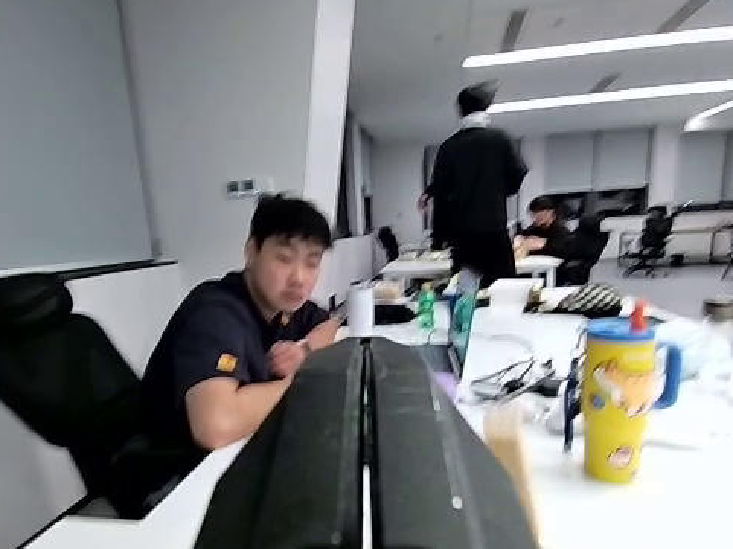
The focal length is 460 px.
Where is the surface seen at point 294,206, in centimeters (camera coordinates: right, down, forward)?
(-16.5, -15.3, 107.2)

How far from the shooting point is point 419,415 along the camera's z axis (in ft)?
0.219

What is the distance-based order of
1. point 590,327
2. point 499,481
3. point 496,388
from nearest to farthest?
point 499,481 < point 590,327 < point 496,388

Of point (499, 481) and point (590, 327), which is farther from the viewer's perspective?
point (590, 327)

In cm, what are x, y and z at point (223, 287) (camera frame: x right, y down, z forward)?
(-32.6, 3.1, 104.3)

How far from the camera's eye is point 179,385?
2.703 feet

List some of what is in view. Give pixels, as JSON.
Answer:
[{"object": "black swivel chair", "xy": [37, 362]}]

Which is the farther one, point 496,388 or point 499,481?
point 496,388

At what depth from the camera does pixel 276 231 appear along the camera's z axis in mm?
1053

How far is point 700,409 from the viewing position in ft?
2.651

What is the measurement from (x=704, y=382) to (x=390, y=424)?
106.1 cm

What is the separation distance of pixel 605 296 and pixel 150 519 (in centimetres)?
153.0

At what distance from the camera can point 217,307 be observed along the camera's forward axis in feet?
3.084

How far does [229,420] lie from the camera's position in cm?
76.1

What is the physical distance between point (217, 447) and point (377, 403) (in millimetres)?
780

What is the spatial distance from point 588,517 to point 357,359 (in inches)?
23.21

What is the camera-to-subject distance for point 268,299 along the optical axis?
1059 mm

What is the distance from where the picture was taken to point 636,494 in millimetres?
574
